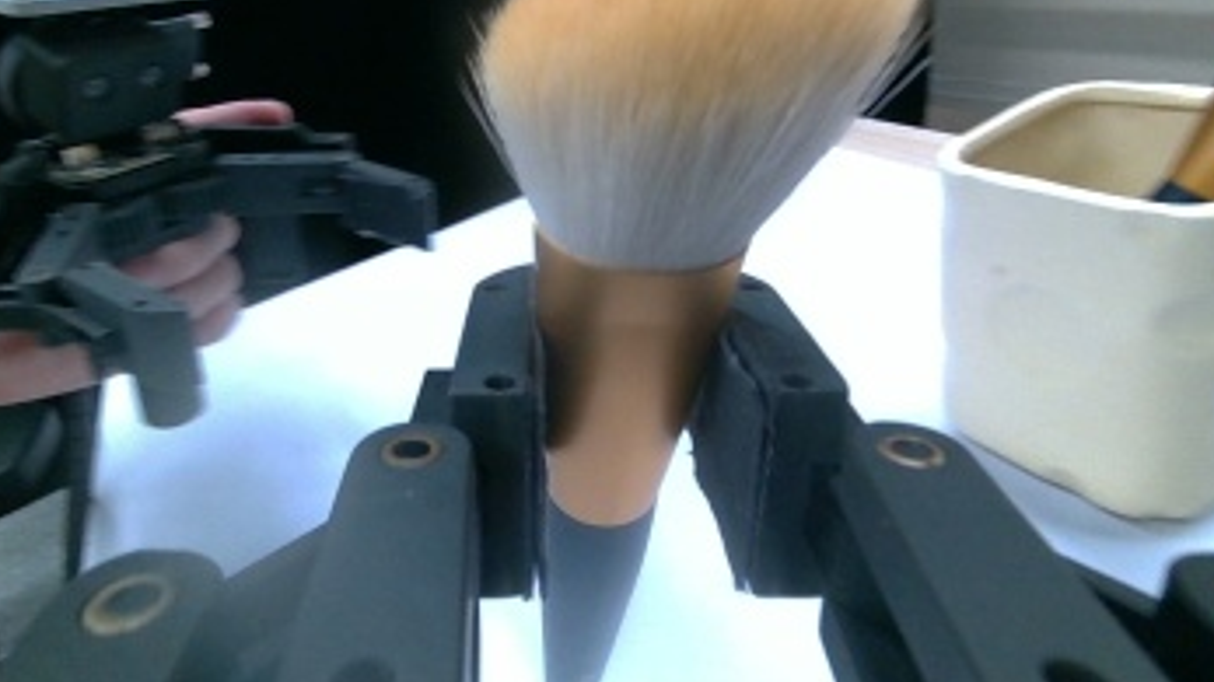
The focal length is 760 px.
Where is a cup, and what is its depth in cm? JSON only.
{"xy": [1117, 292], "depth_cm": 19.6}
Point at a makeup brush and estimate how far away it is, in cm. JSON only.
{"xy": [694, 47], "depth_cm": 6.2}
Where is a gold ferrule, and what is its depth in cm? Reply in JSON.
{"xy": [627, 323], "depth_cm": 7.7}
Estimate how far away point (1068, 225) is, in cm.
20.0
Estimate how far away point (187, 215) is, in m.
0.25
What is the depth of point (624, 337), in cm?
7.8
